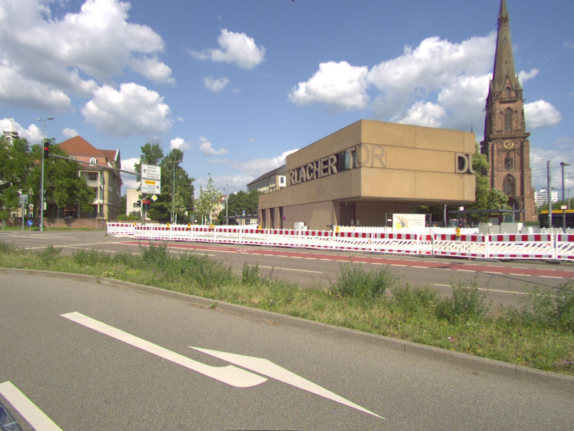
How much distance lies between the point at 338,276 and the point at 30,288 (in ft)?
24.7

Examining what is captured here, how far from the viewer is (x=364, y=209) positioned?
2640cm

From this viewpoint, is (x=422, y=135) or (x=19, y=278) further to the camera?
(x=422, y=135)

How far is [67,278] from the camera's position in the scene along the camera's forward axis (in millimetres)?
8368

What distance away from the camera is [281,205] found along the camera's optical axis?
1387 inches

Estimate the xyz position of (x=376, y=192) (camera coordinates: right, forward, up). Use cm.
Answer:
(552, 2259, 139)

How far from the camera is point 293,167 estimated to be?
32367 millimetres

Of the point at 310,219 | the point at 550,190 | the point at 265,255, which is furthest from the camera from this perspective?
the point at 550,190

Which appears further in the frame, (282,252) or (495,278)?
(282,252)

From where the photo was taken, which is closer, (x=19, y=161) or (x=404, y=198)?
(x=404, y=198)

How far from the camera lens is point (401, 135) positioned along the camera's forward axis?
23434 mm

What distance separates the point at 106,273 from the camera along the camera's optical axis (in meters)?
8.17

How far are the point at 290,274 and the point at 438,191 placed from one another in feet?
56.6

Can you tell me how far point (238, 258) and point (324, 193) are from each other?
13546 mm

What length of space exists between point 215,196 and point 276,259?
2023 cm

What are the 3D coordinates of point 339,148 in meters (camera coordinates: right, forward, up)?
(3.59, 24.72, 4.41)

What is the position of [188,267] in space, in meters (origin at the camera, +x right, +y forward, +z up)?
(-2.42, 8.64, -1.24)

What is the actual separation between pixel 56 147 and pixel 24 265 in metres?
78.2

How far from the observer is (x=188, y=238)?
98.9ft

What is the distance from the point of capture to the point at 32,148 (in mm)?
73525

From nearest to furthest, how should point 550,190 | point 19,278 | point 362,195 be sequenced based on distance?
point 19,278 → point 362,195 → point 550,190

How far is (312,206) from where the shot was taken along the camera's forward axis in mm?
28609

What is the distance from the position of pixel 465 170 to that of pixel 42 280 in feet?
82.5
